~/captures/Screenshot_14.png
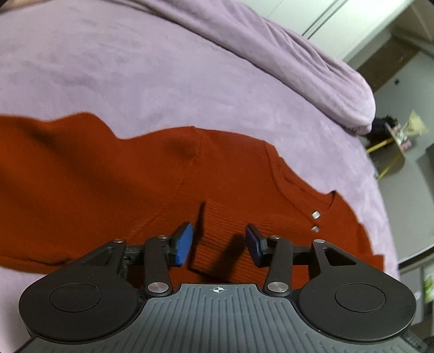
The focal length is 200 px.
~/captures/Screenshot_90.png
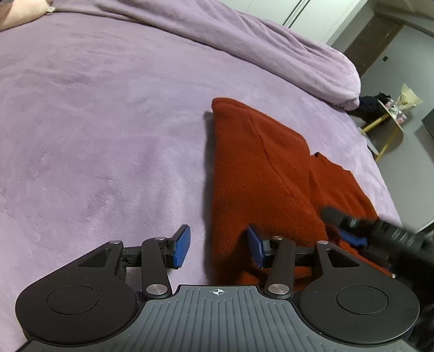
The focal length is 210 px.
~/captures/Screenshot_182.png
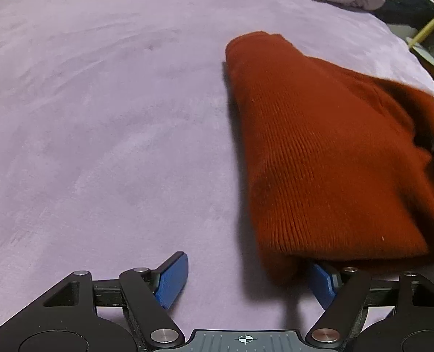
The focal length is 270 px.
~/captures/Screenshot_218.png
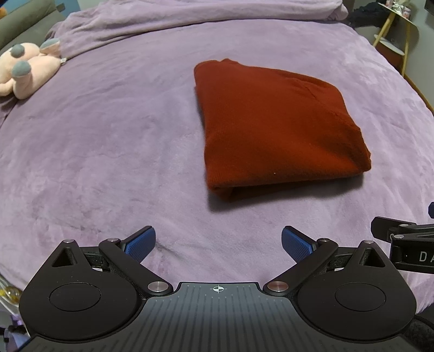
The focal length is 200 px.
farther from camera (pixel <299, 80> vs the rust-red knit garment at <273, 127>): pixel <299, 80>
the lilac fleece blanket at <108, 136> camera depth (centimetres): 32.7
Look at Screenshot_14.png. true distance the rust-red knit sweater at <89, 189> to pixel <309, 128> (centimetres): 49.8
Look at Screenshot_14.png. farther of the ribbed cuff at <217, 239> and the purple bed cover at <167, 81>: purple bed cover
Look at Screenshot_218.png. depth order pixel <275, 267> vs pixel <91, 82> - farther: pixel <91, 82>
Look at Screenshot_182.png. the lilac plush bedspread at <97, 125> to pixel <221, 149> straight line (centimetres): 10.9
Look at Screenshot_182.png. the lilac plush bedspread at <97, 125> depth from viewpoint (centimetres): 21.8
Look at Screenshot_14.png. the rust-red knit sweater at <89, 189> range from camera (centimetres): 13.3
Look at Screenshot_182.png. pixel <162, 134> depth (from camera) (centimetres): 22.1
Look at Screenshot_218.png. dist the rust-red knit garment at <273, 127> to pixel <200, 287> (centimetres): 20.6
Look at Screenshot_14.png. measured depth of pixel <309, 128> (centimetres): 47.6
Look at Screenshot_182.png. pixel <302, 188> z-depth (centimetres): 13.0
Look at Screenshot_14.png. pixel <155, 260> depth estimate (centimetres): 7.9
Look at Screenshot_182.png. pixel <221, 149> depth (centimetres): 22.1
